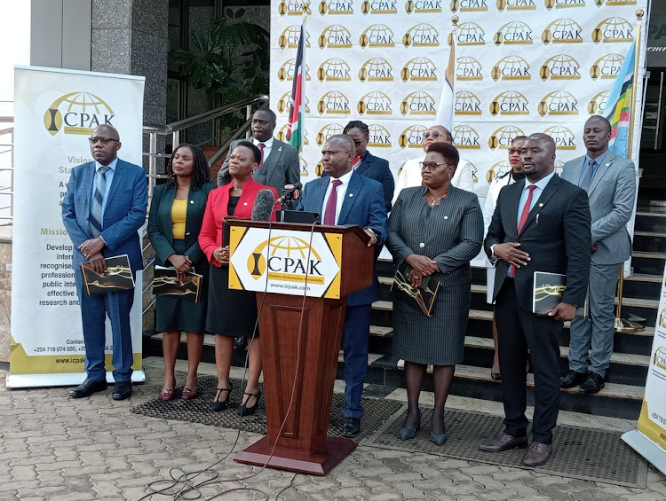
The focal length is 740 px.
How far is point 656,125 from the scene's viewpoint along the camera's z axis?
12.3 metres

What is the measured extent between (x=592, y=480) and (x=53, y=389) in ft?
13.8

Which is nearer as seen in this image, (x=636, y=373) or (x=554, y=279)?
(x=554, y=279)

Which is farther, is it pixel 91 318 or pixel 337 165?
pixel 91 318

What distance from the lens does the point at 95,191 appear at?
5793 mm

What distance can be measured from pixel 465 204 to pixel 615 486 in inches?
76.2

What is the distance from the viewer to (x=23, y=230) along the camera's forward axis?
19.9 feet

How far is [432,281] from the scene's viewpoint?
15.9ft

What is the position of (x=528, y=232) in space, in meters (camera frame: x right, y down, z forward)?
(1.22, -0.11, 4.61)

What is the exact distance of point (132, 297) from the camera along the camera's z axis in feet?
19.7

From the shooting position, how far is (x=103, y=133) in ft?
18.9

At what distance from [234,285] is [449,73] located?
3397 millimetres

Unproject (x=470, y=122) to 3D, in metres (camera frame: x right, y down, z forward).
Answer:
(1.42, -1.32, 7.64)

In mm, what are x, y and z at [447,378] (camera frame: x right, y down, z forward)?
(771, 858, 4953)

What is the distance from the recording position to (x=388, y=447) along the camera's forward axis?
4.83m

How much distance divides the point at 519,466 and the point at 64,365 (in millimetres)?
3800

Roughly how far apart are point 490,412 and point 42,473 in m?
3.19

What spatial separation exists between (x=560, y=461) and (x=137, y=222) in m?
3.54

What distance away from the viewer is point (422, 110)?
7793 millimetres

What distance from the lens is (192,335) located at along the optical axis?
5770mm
